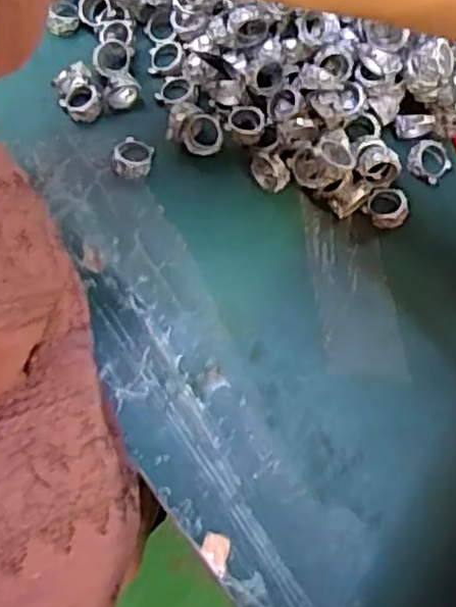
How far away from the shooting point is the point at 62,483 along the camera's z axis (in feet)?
0.799

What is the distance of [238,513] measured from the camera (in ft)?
1.207

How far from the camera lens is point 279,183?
393 mm

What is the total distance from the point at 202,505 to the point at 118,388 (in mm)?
74

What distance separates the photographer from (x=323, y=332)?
0.395m

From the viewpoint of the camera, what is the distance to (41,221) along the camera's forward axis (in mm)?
267

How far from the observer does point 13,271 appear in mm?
240

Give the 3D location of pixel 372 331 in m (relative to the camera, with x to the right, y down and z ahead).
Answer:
(0.083, 0.014, 0.397)

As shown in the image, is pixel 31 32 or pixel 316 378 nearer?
pixel 31 32

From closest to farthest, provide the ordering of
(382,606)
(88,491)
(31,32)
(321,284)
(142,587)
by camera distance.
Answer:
(31,32)
(88,491)
(382,606)
(321,284)
(142,587)

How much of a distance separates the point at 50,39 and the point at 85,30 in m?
0.024

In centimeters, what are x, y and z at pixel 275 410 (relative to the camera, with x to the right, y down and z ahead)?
(2.6, 5.6, 38.2)

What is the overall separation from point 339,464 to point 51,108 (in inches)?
10.70

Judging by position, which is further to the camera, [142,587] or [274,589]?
[142,587]

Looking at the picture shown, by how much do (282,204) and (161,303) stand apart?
0.310ft

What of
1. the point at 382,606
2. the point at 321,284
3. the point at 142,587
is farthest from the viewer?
the point at 142,587

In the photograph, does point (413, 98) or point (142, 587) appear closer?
point (413, 98)

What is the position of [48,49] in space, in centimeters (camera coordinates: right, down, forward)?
(-11.9, -16.8, 42.3)

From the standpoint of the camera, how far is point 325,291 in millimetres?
400

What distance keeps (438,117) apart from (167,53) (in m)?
0.177

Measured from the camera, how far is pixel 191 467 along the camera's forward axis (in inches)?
14.64

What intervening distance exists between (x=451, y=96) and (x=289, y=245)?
0.131 meters

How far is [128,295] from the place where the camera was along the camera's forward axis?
0.388 meters
